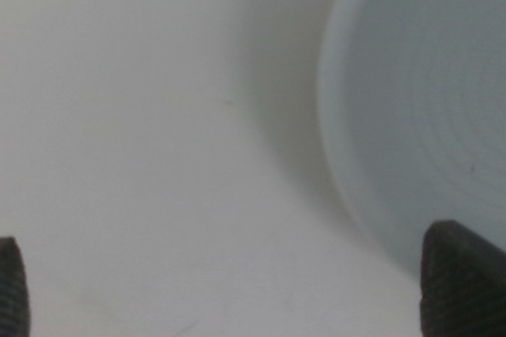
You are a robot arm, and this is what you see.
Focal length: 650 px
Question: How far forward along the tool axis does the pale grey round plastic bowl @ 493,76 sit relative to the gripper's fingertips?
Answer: 13.9 cm more.

